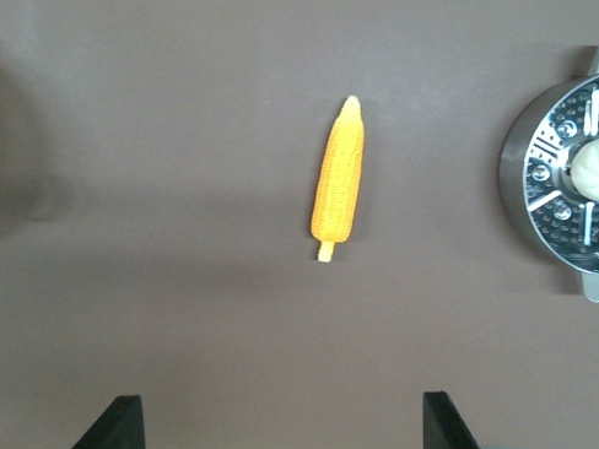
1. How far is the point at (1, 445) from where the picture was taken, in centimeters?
Roughly 70.5 centimeters
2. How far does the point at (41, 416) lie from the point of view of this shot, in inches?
Roughly 27.3 inches
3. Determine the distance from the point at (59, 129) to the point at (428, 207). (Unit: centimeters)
Roughly 48.5 centimeters
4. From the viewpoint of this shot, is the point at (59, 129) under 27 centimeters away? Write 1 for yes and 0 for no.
0
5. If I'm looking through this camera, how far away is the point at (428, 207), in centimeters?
Roughly 61.1 centimeters
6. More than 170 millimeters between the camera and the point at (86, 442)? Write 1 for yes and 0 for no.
0
